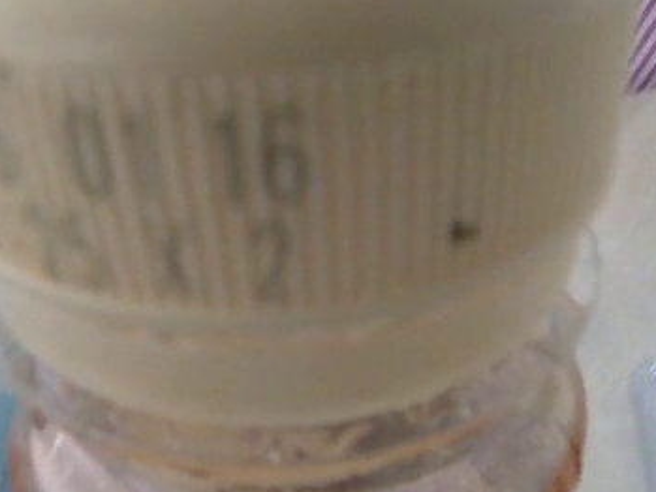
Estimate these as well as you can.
how far away is the point at (34, 126) from the camera in this shot
Use inches.
about 2.0 inches
how far away is the point at (183, 391) from the camera in this shot
Use inches.
about 2.2 inches
how far away is the point at (78, 455) from the camera in this shot
Use inches.
about 2.5 inches
how far away is the point at (604, 359) from the camera in this shot
Use inches.
about 16.4 inches
how far away is the point at (237, 468) from the camera in this shot
Use inches.
about 2.3 inches
how far away is the point at (405, 466) from the camera in this shot
Use inches.
about 2.4 inches
